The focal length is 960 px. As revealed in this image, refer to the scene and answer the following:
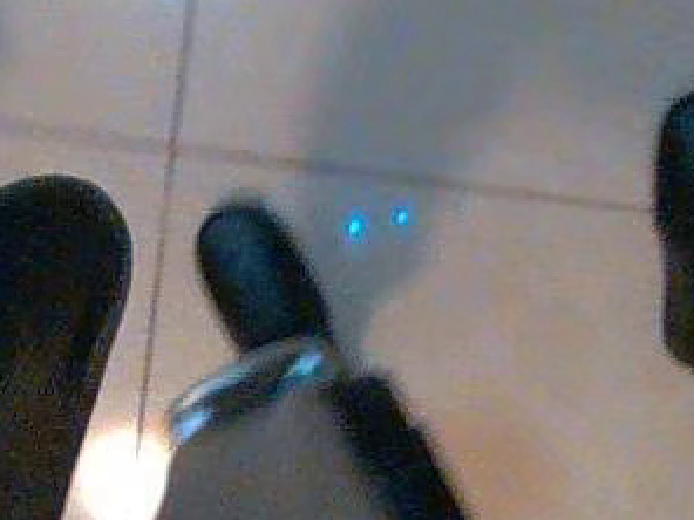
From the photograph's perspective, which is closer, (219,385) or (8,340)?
(8,340)

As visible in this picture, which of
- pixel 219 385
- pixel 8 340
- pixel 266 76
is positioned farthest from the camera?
pixel 266 76

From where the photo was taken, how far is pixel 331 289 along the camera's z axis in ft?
2.098

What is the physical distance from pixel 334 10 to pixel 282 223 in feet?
0.465

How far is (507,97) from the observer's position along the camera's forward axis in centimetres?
61.7

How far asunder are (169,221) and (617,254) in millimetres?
298

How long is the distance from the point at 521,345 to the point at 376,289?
0.347 ft

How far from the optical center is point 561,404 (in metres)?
0.659

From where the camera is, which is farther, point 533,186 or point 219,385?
point 533,186

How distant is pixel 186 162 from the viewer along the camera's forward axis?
0.617 metres

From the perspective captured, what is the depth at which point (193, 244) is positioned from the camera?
62.8 cm

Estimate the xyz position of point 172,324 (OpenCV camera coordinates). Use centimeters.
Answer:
(-11.6, 4.2, 64.2)

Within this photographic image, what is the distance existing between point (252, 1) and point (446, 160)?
16.2 cm

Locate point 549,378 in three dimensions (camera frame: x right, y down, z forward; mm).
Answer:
(137, 79, 656)

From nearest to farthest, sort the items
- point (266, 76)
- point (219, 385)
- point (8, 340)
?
point (8, 340) < point (219, 385) < point (266, 76)

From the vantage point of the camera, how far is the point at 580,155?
0.627 m

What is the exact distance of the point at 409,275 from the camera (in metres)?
0.639

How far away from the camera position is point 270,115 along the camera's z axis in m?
0.613

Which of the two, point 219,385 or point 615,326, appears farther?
point 615,326

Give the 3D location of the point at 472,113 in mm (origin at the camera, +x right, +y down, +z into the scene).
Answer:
(81, -96, 618)

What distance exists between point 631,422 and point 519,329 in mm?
103

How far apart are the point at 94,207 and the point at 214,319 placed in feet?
1.801

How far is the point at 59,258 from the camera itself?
0.288ft
